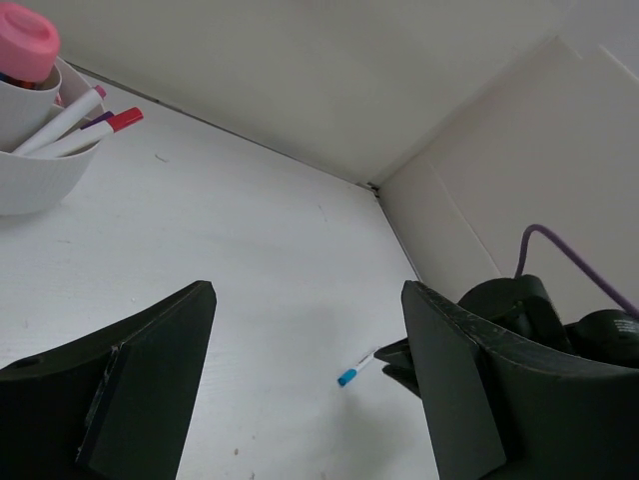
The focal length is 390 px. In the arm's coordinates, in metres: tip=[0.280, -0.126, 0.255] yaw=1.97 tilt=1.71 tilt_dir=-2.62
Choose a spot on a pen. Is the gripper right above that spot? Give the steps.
Pen: at (78, 139)
Going straight down, the gripper lands at: (80, 474)
Offset right in the picture ≈ -0.129 m
Offset up in the picture ≈ 0.202 m
Picture right, in the arm's axes = (cos(yaw), sin(yaw)) = (cos(1.97), sin(1.97)) = (-0.389, 0.921)
Picture up, in the arm's axes = (-sin(yaw), cos(yaw)) = (-0.921, -0.389)
Move = offset right * picture right + offset up * picture up = -0.129 * (-0.389, 0.921) + 0.202 * (-0.921, -0.389) = (-0.136, -0.197) m
Target = tip + move = (0.280, -0.126) + (-0.136, -0.197) = (0.144, -0.323) m
Length of the move = sqrt((-0.136)^2 + (-0.197)^2) = 0.239 m
Lined up (within 0.02 m)? 0.239 >= 0.02, so no
